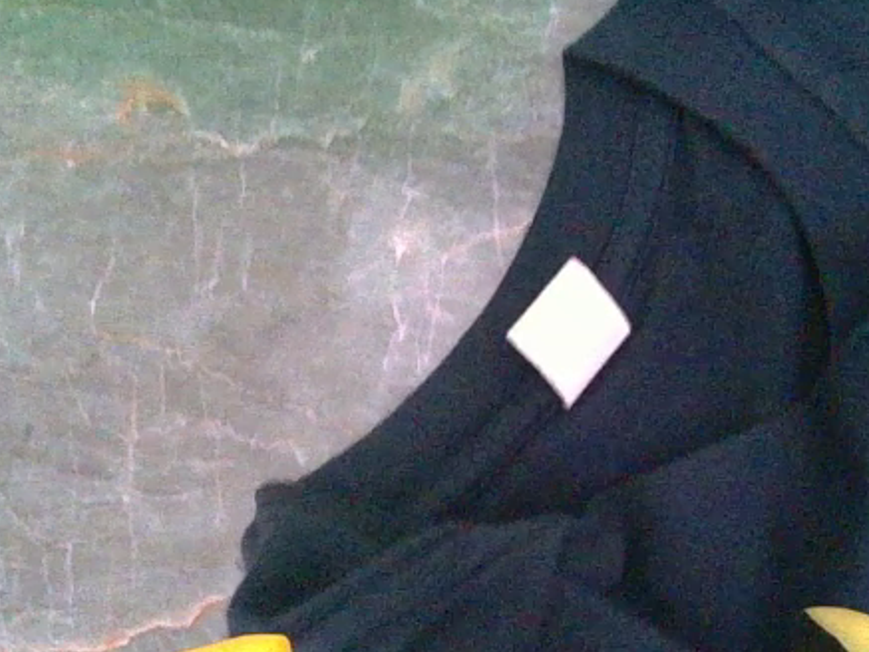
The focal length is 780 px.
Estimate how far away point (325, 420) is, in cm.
19.7
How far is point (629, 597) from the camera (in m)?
0.181
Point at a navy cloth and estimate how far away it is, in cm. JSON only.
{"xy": [862, 177], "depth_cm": 18.4}
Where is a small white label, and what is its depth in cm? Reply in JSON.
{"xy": [573, 326], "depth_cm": 19.4}
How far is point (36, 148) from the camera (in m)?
0.205
